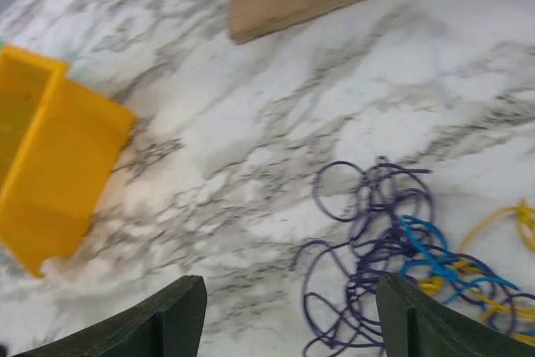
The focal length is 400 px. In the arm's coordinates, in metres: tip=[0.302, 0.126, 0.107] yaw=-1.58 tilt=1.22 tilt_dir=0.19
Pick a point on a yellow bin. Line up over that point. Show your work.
Yellow bin: at (54, 136)
Going straight down, the gripper lands at: (373, 308)
Offset right in the image: about -0.231 m
Offset up in the image: about 0.145 m
Image right, in the arm's axes = (cos(yaw), sin(yaw)) = (cos(-1.58), sin(-1.58)) = (-0.009, -1.000)
Image up, in the arm's axes = (-sin(yaw), cos(yaw)) = (1.000, -0.009)
Move = offset right * image right + offset up * image up = -0.231 * (-0.009, -1.000) + 0.145 * (1.000, -0.009) = (0.147, 0.230) m
Goal = tip + move = (0.302, 0.126) + (0.147, 0.230) = (0.449, 0.356) m
Distance to move = sqrt(0.147^2 + 0.230^2) = 0.273 m
Lined up already (within 0.02 m)? 0.273 >= 0.02, so no
